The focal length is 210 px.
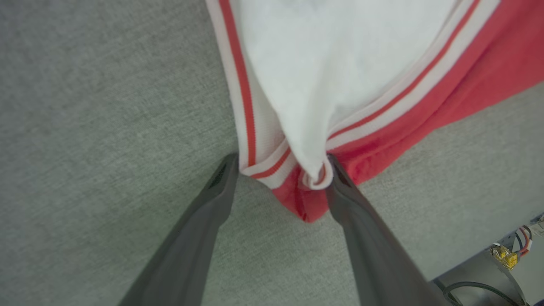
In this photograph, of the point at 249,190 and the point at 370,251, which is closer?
the point at 370,251

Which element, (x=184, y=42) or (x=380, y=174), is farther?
(x=380, y=174)

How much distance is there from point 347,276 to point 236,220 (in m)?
0.08

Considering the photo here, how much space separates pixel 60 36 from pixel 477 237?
9.64 inches

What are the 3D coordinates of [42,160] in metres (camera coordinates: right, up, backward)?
(-0.094, -0.006, -0.079)

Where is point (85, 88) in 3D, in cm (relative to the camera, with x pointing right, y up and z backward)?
(-6.9, 2.1, -7.3)

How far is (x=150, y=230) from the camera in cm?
9.5

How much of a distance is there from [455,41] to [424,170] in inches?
2.38

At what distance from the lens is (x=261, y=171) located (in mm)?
92

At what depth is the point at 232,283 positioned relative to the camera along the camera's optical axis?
11.3 centimetres

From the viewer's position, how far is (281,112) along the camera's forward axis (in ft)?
0.27

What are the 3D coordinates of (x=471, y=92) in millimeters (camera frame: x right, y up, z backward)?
(92, 24, -92)

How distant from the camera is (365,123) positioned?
8.9 cm

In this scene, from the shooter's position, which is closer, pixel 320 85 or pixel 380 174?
pixel 320 85

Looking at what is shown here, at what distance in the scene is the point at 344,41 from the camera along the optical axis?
0.07 metres

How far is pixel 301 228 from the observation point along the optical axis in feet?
0.35

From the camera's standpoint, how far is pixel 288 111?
8.1 cm

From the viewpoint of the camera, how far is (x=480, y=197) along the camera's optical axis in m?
0.12

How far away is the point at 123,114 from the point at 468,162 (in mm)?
166

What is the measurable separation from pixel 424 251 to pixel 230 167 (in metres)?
0.14

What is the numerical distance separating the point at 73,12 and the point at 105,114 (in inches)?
1.38
